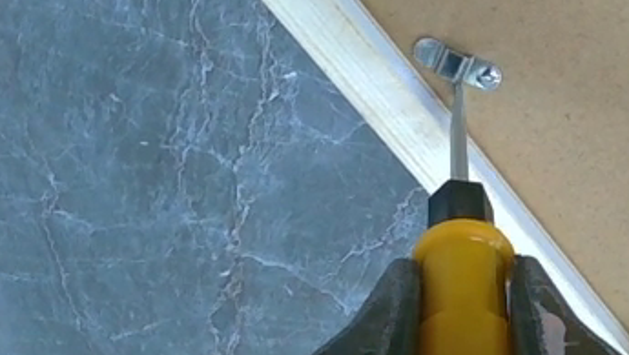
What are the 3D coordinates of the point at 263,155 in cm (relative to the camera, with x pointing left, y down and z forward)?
(1.4, -0.6, 24.1)

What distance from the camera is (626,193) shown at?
0.200 meters

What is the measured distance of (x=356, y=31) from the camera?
0.190 meters

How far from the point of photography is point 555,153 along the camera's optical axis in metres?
0.200

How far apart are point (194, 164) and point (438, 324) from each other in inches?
5.78

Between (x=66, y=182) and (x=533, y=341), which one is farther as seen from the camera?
(x=66, y=182)

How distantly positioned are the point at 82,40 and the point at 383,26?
0.297ft

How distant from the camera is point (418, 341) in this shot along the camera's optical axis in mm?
111

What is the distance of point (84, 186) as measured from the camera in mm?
268

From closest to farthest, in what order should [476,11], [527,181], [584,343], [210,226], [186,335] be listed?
[584,343]
[476,11]
[527,181]
[210,226]
[186,335]

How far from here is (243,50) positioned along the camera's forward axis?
0.735 ft

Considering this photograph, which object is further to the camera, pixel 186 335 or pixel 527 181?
pixel 186 335

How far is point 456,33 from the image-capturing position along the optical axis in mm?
191

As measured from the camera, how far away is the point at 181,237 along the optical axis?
268 millimetres

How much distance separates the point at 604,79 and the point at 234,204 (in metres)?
0.122

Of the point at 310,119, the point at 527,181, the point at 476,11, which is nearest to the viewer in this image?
the point at 476,11

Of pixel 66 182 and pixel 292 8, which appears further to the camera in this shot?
pixel 66 182

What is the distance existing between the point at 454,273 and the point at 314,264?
5.30 inches

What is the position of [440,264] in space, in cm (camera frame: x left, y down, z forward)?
(-2.1, 1.5, 12.9)

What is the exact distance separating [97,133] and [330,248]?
0.078 m

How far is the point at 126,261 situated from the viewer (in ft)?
0.924

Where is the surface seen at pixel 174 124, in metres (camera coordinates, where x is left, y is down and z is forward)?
(0.040, -0.016, 0.244)

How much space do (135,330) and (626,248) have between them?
0.177 meters
